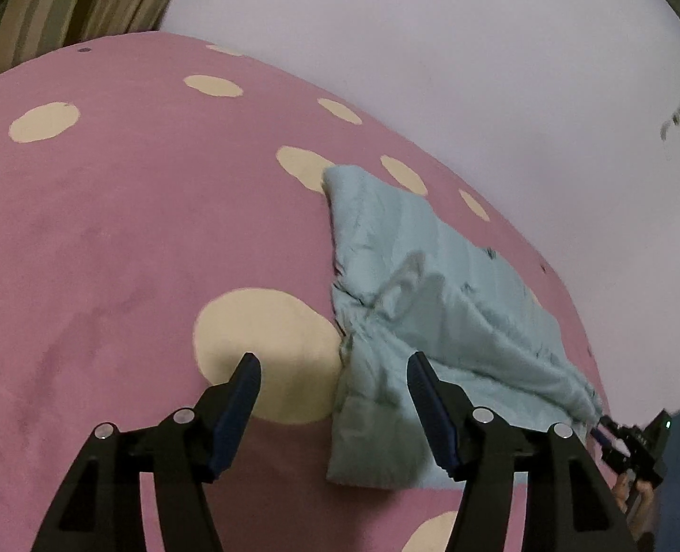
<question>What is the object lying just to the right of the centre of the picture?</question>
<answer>A folded, light blue quilted fabric item</answer>
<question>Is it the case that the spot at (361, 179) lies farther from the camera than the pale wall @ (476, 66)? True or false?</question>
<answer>false</answer>
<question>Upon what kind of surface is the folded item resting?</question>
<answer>A pink fabric cover with cream spots</answer>
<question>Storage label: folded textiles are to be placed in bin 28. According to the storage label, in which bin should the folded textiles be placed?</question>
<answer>Bin 28</answer>
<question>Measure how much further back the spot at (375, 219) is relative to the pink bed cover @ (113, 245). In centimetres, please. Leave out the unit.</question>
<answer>13.4</answer>
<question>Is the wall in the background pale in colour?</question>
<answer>Yes, it is pale.</answer>
